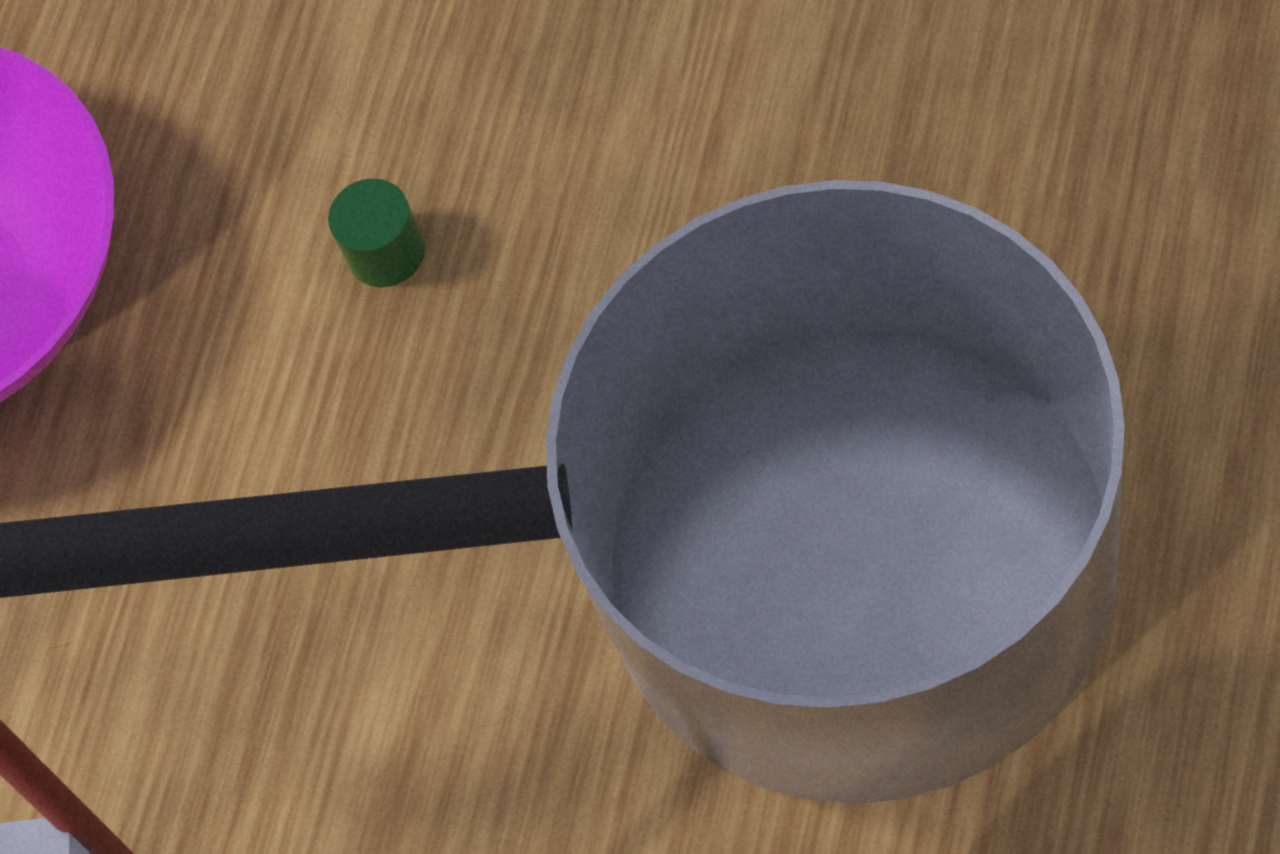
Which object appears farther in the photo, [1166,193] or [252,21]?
[252,21]

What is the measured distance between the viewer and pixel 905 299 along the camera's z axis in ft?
3.249

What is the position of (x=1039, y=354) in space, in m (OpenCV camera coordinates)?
(0.126, -0.023, 0.968)

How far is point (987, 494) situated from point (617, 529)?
12.0cm

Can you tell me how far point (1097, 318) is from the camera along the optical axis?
1008 millimetres

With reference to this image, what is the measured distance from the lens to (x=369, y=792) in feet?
3.202

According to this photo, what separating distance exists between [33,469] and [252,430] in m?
0.077

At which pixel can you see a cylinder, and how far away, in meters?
[376,232], 1.032 meters

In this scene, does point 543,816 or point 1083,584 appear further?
point 543,816

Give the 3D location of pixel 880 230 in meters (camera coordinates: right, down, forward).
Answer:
(0.075, -0.061, 0.953)

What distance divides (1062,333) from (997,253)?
0.103 ft

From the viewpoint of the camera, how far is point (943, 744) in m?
0.910

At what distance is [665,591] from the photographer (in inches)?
38.80

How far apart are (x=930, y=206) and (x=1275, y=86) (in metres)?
0.170

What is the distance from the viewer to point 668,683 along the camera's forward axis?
2.954 feet

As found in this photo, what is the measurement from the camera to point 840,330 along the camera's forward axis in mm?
1014

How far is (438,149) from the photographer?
107.4 centimetres

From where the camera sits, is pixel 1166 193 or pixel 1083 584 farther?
pixel 1166 193
